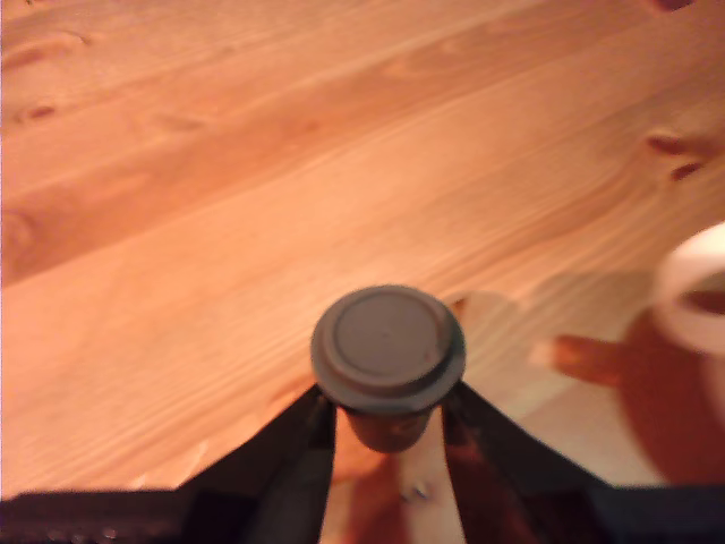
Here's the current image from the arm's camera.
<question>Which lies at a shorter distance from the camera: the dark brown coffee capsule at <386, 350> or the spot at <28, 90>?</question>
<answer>The closer one is the dark brown coffee capsule at <386, 350>.</answer>
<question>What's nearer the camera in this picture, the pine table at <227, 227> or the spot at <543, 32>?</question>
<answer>It looks like the pine table at <227, 227> is nearer.</answer>
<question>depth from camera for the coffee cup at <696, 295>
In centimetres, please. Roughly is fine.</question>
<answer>Looks like 19 centimeters.</answer>
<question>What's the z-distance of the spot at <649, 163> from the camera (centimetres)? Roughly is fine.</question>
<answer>It's about 23 centimeters away.</answer>
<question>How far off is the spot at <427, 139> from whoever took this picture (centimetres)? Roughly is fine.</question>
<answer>Looks like 24 centimeters.</answer>
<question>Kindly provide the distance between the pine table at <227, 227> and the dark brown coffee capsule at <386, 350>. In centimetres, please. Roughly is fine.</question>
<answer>That's roughly 12 centimeters.</answer>
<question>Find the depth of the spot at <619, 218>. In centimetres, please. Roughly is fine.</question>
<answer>The spot at <619, 218> sits about 21 centimeters away.</answer>
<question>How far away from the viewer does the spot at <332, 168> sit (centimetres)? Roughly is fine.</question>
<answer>23 centimeters, roughly.</answer>
